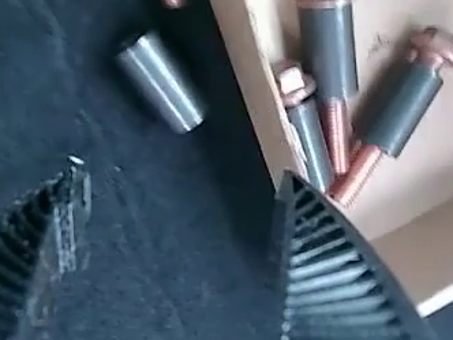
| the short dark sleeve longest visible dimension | 38 mm |
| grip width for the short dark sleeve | 16 mm |
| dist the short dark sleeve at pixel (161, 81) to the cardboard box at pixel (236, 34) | 30 mm |
